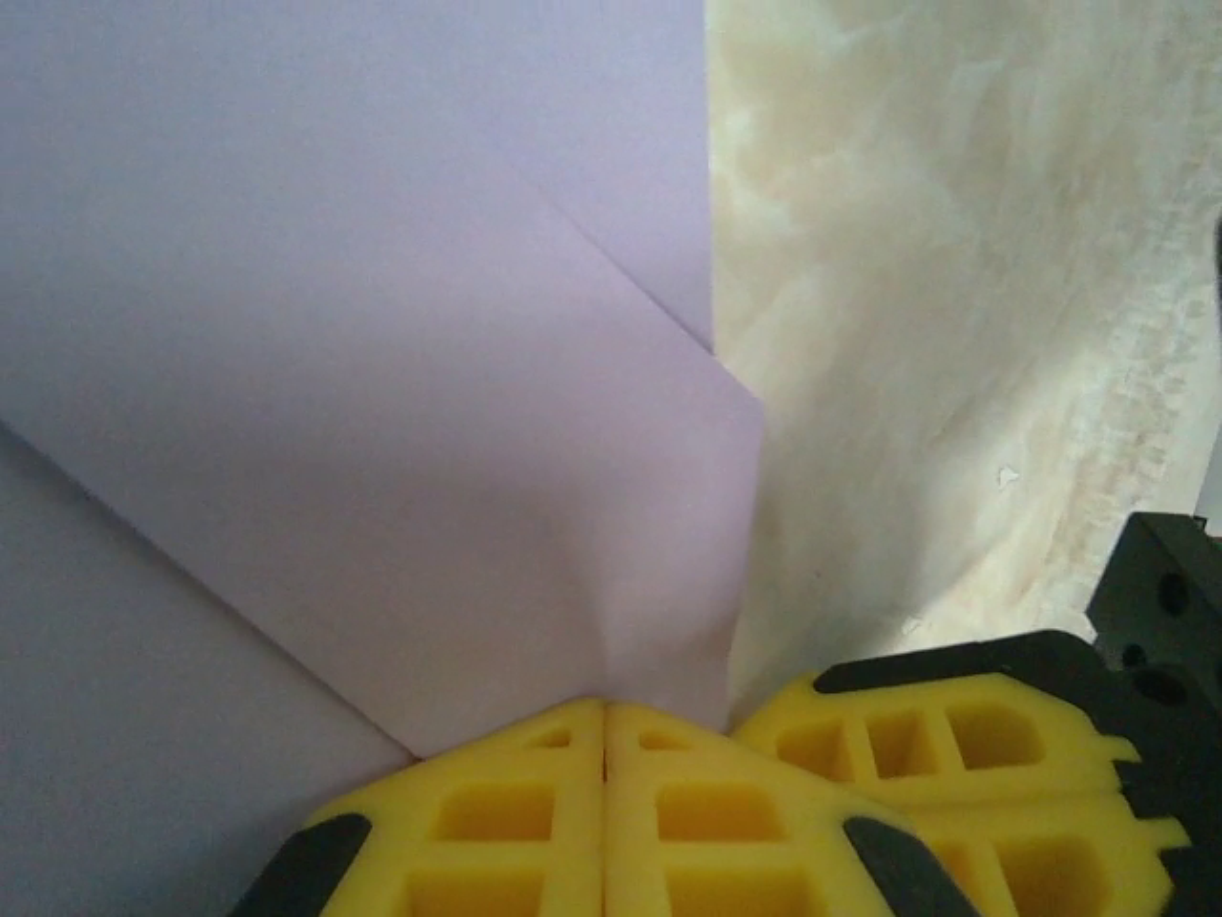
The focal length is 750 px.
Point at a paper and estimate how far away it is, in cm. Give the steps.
Pixel: (308, 333)
Edges: (198, 576), (522, 177)
Size in pixels = sqrt((522 - 198)^2 + (576 - 177)^2) = 514 px
Actual size ≈ 4.2 cm
Distance from the camera = focal length * actual size / size in pixels = 750 * 4.2 / 514 = 6.1 cm
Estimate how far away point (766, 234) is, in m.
0.094
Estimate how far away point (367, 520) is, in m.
0.065
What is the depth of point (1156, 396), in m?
0.311
